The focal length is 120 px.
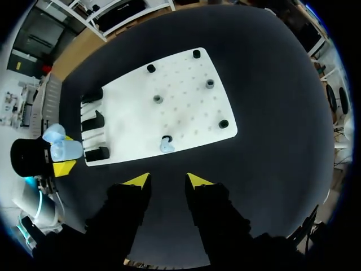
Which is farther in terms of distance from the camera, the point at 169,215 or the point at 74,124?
the point at 74,124

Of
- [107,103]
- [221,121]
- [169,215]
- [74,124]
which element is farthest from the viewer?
[74,124]

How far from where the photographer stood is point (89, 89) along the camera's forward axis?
0.231m

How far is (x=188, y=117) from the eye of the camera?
16.8 cm

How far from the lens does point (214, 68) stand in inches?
6.44

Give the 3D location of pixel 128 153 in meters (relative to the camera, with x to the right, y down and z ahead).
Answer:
(-0.074, 0.036, 0.186)

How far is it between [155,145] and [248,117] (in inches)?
5.82

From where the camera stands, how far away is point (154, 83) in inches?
7.23

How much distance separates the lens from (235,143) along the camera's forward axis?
6.16 inches

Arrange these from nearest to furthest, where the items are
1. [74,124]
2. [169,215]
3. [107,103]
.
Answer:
[169,215] < [107,103] < [74,124]

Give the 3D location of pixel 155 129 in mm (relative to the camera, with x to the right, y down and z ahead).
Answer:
(-26, -4, 178)

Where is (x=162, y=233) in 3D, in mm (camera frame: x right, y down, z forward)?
(-20, 202, 173)

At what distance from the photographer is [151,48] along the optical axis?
198mm

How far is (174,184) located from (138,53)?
258mm

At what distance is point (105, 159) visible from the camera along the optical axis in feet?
0.648

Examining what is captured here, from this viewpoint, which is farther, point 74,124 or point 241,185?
point 74,124

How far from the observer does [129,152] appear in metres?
0.186

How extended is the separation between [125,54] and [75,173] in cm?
32.8

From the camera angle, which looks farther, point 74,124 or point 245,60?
point 74,124

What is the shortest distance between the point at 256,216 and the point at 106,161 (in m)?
0.303

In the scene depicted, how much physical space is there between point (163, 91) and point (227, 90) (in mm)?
99

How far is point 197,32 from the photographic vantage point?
17.9 centimetres

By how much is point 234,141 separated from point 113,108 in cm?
21.1
